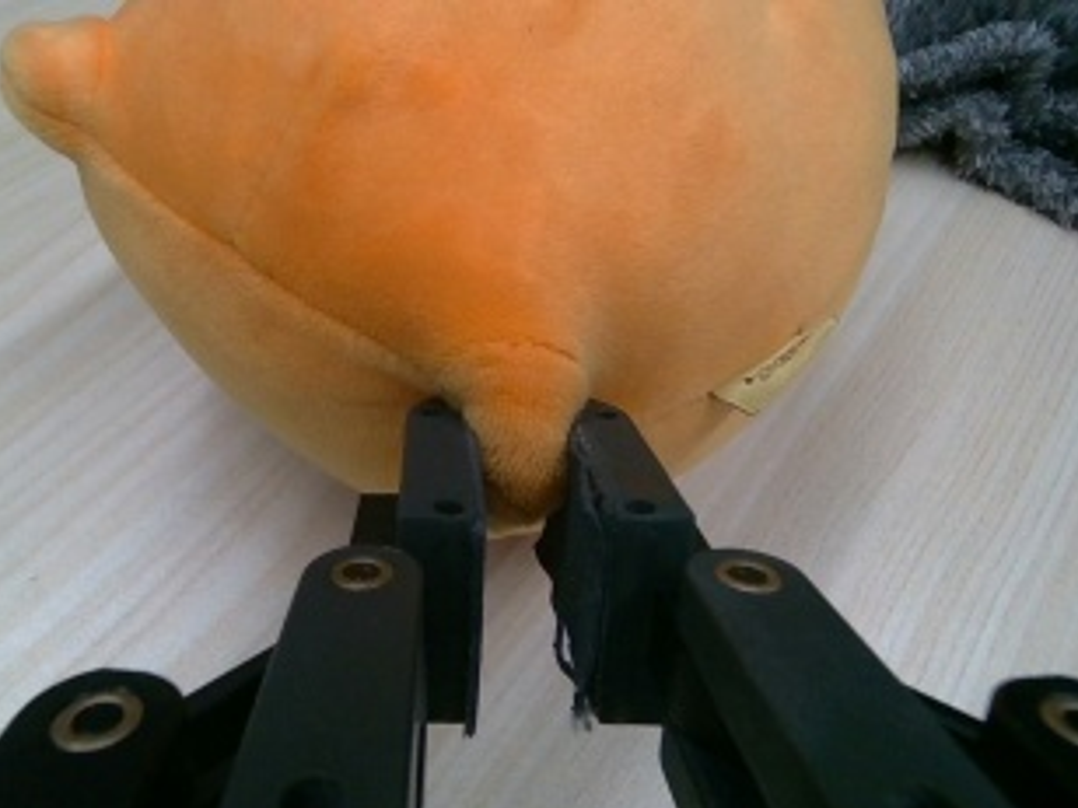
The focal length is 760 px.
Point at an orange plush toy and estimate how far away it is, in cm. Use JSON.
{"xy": [512, 208], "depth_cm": 10.5}
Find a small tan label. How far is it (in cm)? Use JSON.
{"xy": [754, 390], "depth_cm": 12.1}
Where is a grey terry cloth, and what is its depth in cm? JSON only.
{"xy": [1058, 134], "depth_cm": 22.1}
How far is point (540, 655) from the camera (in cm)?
14.9
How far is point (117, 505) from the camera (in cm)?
16.3
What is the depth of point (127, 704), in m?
0.060
